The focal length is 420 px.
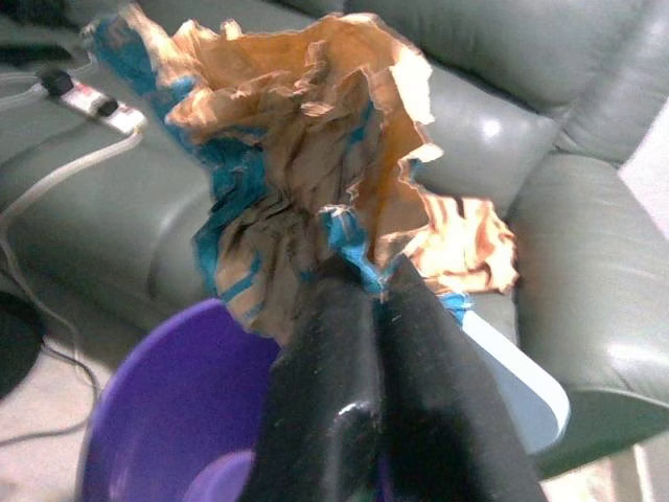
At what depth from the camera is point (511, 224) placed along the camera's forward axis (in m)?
0.84

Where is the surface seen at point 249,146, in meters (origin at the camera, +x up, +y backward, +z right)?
(0.030, -0.127, -0.025)

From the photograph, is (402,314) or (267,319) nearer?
(402,314)

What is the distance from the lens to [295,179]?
12.1 cm

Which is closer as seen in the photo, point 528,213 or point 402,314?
point 402,314

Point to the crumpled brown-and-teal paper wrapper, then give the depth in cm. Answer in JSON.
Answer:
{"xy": [313, 178], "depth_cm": 11.4}

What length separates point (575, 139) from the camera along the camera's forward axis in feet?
2.86

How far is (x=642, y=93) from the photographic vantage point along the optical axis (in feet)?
2.77

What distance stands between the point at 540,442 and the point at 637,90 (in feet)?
2.66

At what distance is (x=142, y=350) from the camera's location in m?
0.33

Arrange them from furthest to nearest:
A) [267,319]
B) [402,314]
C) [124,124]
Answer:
[124,124] → [267,319] → [402,314]

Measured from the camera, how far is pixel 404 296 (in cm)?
7.3

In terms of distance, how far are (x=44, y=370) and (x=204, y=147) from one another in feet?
3.04

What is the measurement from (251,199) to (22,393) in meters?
0.91

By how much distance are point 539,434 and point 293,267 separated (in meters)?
0.34

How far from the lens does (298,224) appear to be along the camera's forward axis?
4.94 inches

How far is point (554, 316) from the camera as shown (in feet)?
1.90

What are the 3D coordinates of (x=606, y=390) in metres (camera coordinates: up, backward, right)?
(-0.167, -0.488, 0.318)
